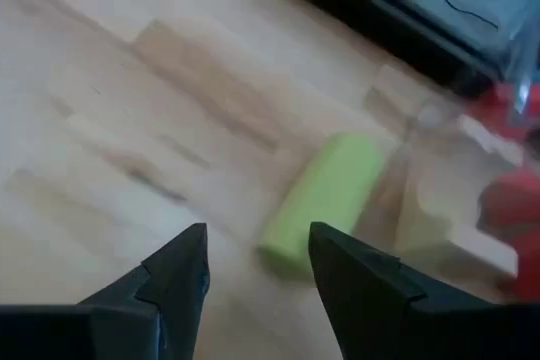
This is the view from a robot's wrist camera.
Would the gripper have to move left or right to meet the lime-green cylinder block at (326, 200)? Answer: Right
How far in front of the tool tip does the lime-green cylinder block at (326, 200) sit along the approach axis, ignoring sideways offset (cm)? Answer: Around 2.6 cm
